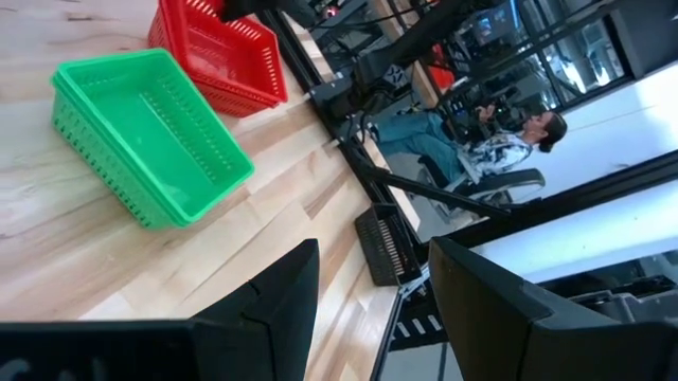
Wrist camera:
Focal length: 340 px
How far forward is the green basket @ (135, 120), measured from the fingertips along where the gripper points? 10.4 in
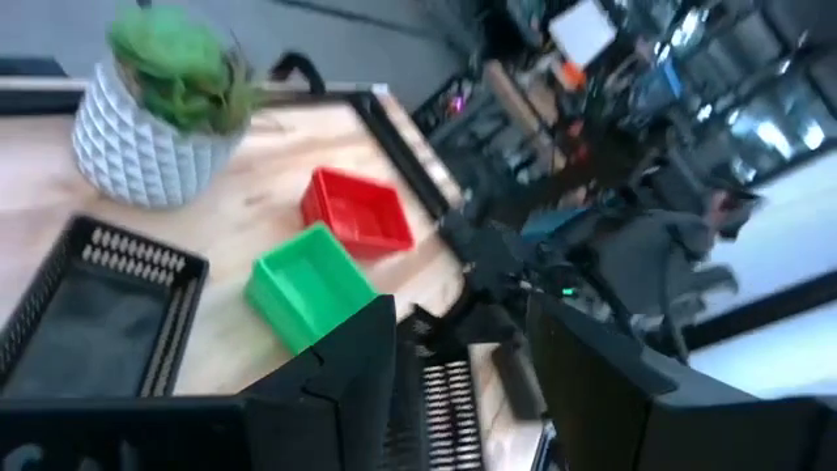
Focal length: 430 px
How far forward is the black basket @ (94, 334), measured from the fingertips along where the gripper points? 8.3 in
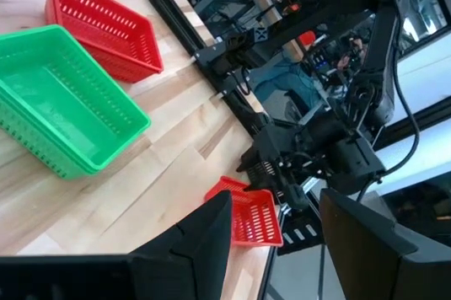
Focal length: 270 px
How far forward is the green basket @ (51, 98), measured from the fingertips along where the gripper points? 9.6 in
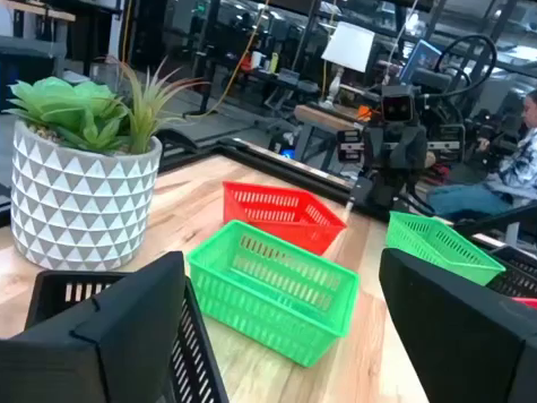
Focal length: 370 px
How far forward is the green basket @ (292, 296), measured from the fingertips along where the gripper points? 10.1 in
